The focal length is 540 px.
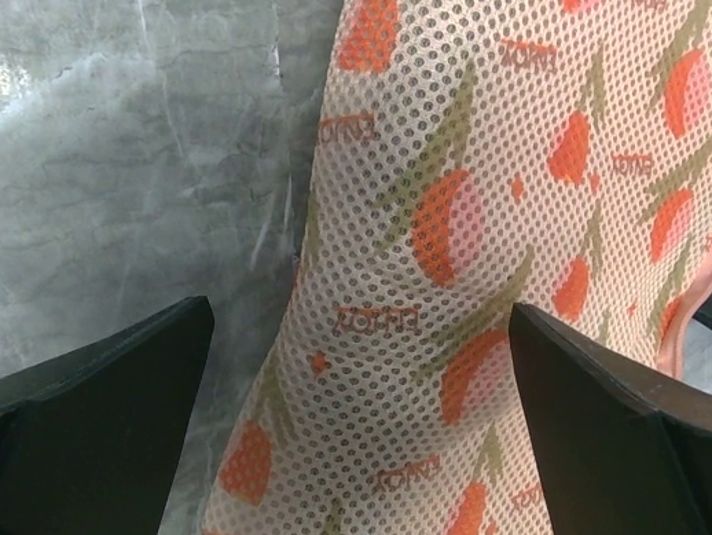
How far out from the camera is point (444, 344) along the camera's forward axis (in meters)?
0.145

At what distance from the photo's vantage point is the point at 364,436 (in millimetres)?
142

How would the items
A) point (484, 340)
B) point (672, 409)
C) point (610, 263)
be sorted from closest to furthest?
point (672, 409) → point (484, 340) → point (610, 263)

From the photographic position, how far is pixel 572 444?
10.1cm

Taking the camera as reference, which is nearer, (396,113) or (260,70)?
(396,113)

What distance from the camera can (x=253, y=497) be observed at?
5.75 inches

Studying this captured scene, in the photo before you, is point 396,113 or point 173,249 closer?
point 396,113

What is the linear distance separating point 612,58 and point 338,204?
3.77 inches

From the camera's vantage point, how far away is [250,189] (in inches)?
6.37

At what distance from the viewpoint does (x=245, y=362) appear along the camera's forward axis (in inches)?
6.81

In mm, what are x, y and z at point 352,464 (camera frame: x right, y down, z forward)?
(-1, 52, 143)

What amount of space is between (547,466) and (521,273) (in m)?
0.054

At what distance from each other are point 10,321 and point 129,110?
6.2 centimetres

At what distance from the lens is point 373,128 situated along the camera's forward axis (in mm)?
130

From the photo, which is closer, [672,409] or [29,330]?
[672,409]

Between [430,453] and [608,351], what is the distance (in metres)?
0.064

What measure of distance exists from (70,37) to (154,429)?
97mm

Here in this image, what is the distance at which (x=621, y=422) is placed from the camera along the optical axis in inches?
3.17

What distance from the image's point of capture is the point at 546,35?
0.450 ft

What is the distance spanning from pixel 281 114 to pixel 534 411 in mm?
109

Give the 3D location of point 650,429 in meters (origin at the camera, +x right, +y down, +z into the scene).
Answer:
(0.040, 0.022, 0.072)

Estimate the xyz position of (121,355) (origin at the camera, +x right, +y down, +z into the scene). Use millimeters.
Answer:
(-44, 16, 103)

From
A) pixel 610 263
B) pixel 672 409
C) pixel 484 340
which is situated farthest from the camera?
pixel 610 263
